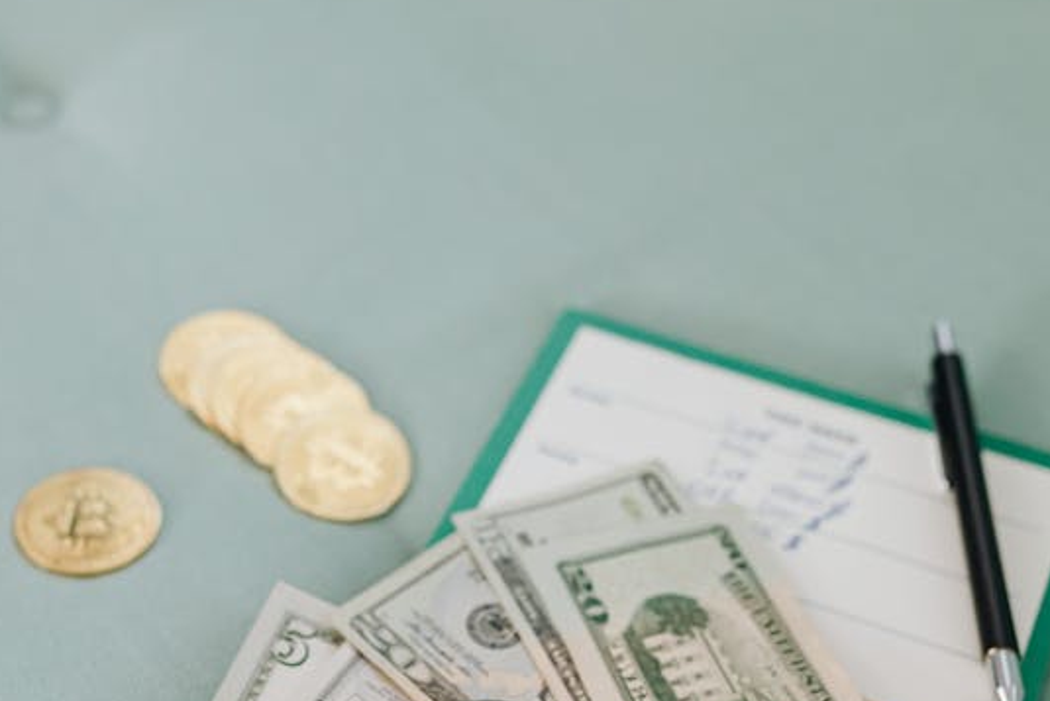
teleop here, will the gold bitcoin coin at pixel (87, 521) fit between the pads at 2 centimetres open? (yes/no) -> No.
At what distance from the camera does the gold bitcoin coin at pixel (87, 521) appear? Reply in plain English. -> Somewhere near 75.3 centimetres.
